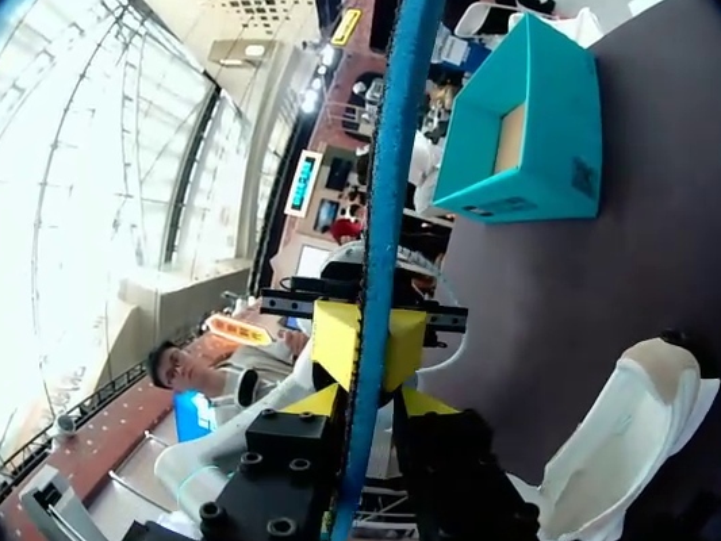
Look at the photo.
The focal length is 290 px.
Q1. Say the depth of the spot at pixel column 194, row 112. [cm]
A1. 487.2 cm

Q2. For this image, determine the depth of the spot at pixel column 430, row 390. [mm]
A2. 688 mm

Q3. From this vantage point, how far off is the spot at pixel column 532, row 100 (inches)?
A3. 9.7 in

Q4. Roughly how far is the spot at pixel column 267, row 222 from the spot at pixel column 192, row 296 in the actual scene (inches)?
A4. 113.3 in

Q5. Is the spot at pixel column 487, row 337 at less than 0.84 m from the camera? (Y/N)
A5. Y

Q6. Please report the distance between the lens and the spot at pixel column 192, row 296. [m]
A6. 5.472 m

